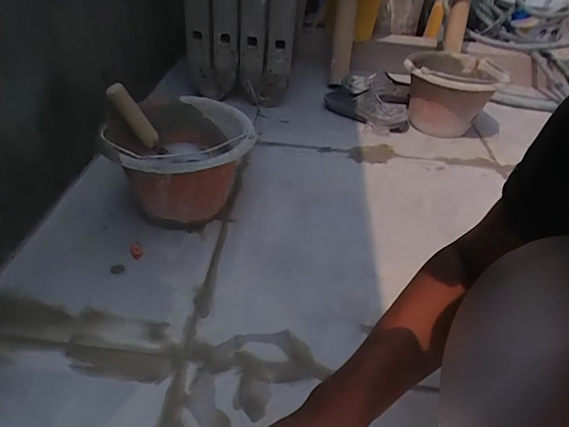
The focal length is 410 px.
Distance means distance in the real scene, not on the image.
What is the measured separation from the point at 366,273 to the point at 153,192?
376 millimetres

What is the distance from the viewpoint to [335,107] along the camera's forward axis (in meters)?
1.140

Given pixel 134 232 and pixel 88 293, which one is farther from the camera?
pixel 134 232

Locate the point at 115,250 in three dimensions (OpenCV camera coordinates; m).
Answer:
(-0.279, 0.062, 0.675)

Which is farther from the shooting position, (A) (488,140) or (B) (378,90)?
(B) (378,90)

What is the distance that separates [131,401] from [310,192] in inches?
20.45

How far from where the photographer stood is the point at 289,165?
92.0 centimetres

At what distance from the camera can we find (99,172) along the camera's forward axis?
65.1 cm

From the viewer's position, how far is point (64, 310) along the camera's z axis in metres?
0.581

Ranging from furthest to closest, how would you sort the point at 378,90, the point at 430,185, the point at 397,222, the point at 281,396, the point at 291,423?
the point at 378,90 > the point at 430,185 > the point at 397,222 > the point at 281,396 > the point at 291,423

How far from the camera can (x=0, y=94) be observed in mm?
585

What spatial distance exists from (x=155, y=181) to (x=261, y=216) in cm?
23.2

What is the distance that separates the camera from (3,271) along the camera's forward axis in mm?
609

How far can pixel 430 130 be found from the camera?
3.638 ft

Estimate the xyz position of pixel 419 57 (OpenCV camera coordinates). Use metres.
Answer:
(0.363, -0.418, 1.126)

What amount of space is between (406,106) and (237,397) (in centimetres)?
95.9

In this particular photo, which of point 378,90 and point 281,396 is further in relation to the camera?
point 378,90

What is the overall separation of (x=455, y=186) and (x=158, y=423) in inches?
29.51

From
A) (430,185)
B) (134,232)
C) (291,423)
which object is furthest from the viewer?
(430,185)

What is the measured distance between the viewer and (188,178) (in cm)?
61.9

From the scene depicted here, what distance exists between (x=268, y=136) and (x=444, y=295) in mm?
710

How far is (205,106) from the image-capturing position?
2.519 ft

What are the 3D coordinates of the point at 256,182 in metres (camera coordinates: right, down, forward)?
(-0.058, -0.064, 0.856)
